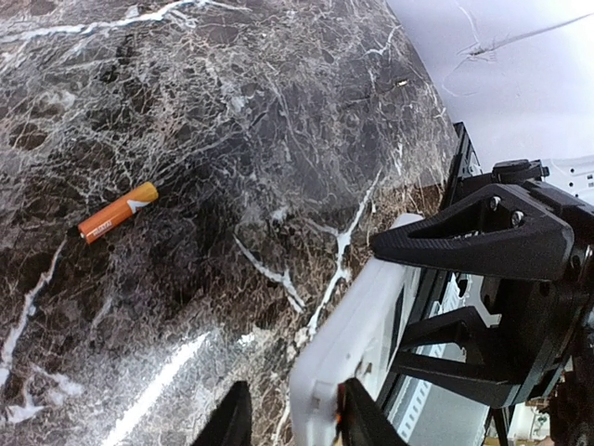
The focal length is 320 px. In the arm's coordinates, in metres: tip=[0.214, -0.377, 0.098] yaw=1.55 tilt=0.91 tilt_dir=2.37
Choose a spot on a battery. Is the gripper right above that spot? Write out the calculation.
Battery: at (97, 225)
Where the gripper would land: (188, 350)
Error right in the image ≈ -0.052 m
Error up in the image ≈ 0.061 m
Image right, in the arm's axes = (cos(yaw), sin(yaw)) = (cos(1.55), sin(1.55)) = (0.021, 1.000)
Image up, in the arm's axes = (-sin(yaw), cos(yaw)) = (-1.000, 0.021)
Move = error right × image right + error up × image up = -0.052 × (0.021, 1.000) + 0.061 × (-1.000, 0.021) = (-0.062, -0.051) m
Goal = tip + move = (0.214, -0.377) + (-0.062, -0.051) = (0.152, -0.428) m
Distance to move = √((-0.062)² + (-0.051)²) = 0.080 m
Lined up (within 0.02 m)? 0.080 ≥ 0.02, so no
